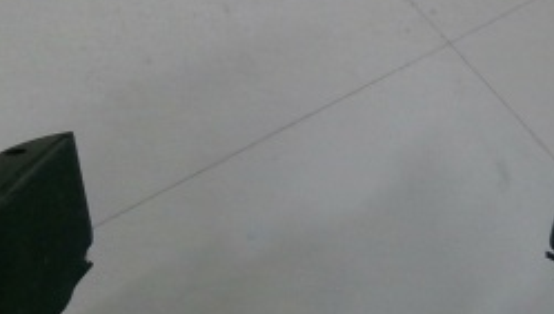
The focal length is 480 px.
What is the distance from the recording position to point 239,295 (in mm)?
126

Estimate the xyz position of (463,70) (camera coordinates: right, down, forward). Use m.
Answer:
(0.065, -0.030, 0.168)

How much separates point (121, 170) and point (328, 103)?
0.067 meters

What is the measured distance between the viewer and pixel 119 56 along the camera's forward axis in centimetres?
15.9

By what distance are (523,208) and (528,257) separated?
0.051 feet

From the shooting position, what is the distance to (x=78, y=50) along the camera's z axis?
159 millimetres

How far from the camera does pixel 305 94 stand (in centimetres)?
15.8

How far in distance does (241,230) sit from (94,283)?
4.1 centimetres

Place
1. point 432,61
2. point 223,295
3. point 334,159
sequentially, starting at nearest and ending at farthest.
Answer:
point 223,295, point 334,159, point 432,61

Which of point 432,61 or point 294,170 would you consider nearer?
point 294,170

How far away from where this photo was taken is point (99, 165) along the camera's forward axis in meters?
0.141

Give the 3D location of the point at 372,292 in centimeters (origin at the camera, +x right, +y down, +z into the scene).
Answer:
(2.6, 3.7, 12.8)

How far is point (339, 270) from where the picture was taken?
0.131 m

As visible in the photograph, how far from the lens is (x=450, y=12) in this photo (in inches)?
7.07

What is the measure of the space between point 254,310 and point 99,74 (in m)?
0.088

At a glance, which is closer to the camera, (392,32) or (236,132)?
(236,132)

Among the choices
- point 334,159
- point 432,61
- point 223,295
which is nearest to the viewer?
point 223,295

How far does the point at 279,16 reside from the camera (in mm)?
172

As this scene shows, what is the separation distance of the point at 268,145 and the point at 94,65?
0.200 feet

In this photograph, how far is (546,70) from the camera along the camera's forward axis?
17.0 centimetres

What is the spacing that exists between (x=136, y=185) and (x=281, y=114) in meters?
0.049

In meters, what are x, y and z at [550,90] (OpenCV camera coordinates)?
(0.095, -0.023, 0.166)
